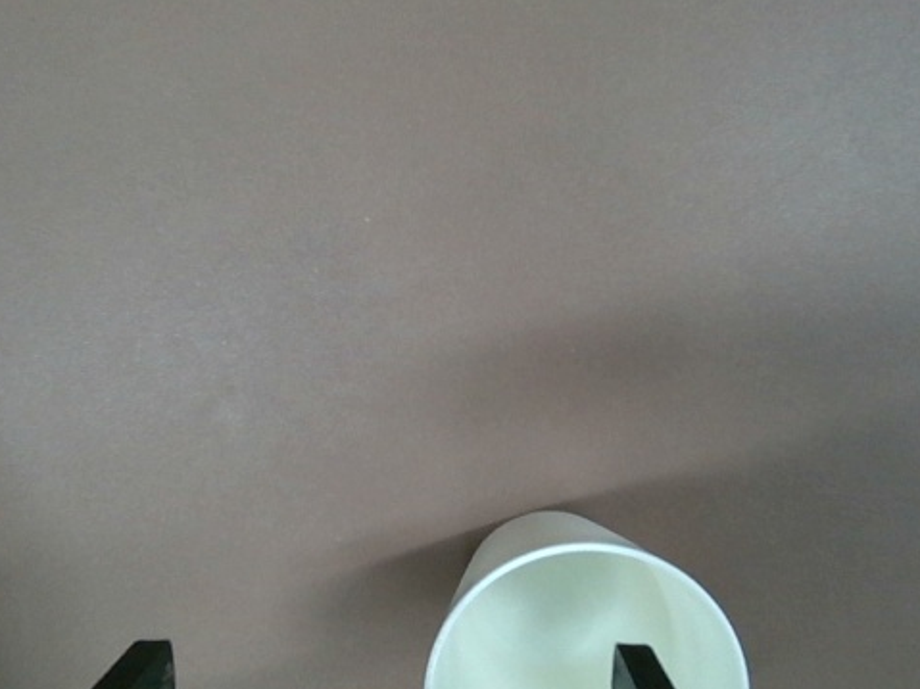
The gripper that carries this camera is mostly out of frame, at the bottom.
How far are the fingers' ends from the white cup near 556,588? Reply in plain English. Answer: 10 cm, roughly.
